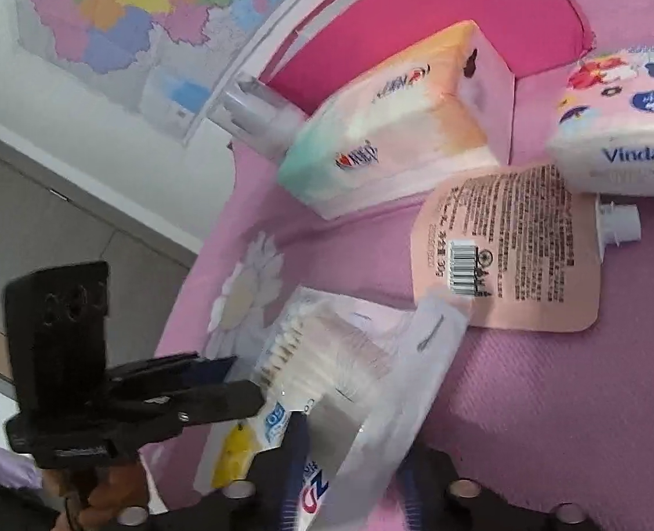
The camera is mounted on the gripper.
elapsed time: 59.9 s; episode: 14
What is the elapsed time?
59.9 s
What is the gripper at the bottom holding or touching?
Its jaws are around a clear plastic packet of cotton swabs.
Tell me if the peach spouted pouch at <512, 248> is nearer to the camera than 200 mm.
yes
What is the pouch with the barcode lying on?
It is lying on a pinkish-purple cloth.
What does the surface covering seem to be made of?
Woven fabric
